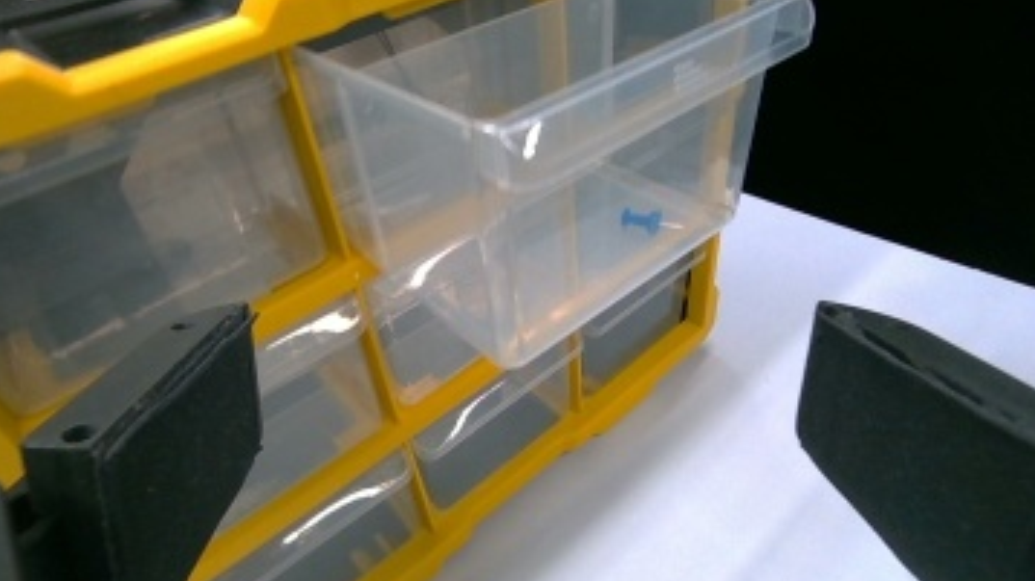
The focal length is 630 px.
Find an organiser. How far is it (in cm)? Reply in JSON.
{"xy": [533, 128], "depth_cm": 13.3}
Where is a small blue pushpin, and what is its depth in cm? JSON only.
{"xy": [649, 221], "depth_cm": 20.3}
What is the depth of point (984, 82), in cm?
97.4
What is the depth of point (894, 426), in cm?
7.6
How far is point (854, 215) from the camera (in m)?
1.269
